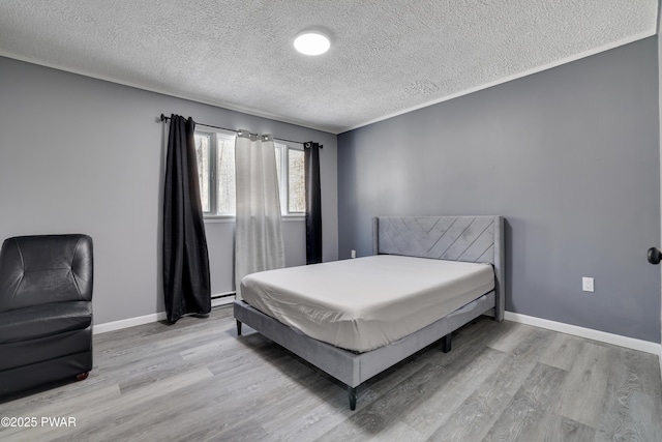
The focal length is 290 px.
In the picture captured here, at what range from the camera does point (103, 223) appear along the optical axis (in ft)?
9.31

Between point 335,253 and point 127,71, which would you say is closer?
point 127,71

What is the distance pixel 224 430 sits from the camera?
1.51 meters

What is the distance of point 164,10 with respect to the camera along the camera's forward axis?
1.97 m

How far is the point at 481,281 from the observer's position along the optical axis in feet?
8.86

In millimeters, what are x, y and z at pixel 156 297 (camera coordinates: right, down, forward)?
(-1874, 823, 3137)

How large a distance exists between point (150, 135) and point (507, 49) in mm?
3526

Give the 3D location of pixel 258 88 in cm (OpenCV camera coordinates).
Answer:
(-80, -145, 321)

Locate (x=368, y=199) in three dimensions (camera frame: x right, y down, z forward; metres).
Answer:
(0.58, -0.33, 4.48)

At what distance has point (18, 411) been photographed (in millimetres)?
1672

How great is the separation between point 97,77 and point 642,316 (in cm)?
516

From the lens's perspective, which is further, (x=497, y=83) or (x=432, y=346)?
(x=497, y=83)

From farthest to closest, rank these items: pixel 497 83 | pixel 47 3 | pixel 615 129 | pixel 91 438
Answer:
1. pixel 497 83
2. pixel 615 129
3. pixel 47 3
4. pixel 91 438

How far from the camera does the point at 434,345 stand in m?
2.47

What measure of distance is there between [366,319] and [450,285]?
97cm

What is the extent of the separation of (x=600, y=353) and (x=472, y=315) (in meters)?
0.91

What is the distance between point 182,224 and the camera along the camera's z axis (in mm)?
3148

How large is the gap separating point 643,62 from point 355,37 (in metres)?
2.27

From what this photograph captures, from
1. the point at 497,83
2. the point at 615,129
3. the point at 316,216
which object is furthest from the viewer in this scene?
the point at 316,216

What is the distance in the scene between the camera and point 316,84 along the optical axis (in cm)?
313

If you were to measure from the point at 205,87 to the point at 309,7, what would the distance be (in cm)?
169

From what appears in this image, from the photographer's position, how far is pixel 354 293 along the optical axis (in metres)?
1.96

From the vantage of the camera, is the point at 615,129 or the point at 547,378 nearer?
the point at 547,378
